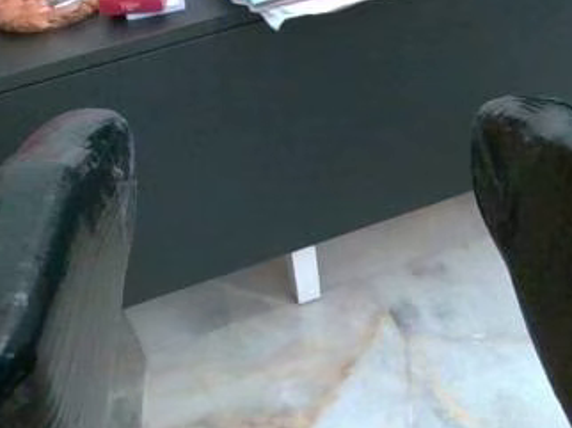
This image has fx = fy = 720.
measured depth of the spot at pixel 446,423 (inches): 36.4
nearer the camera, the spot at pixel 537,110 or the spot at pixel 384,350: spot at pixel 537,110
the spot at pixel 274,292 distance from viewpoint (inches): 43.3
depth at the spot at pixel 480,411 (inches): 36.7
